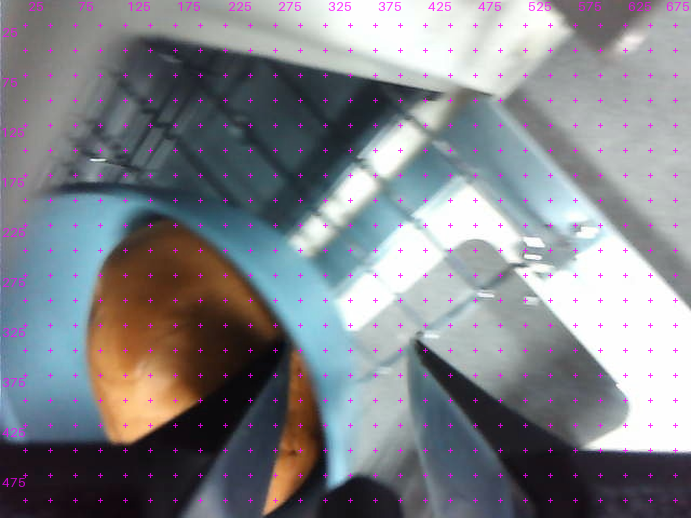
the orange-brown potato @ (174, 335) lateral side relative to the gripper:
left
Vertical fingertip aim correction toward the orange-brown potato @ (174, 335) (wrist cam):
up
